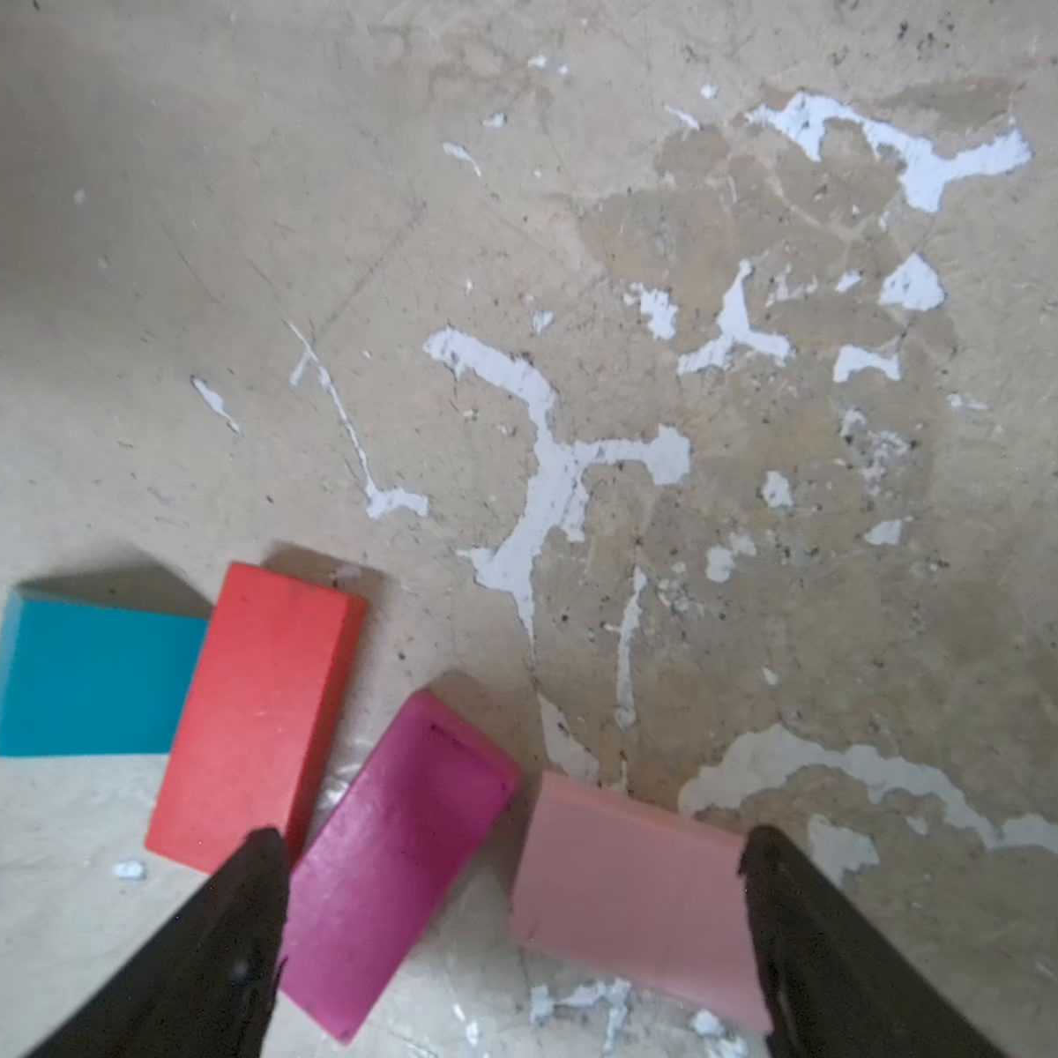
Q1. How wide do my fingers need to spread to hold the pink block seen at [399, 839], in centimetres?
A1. around 2.9 cm

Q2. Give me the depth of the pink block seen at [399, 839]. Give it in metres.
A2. around 0.125 m

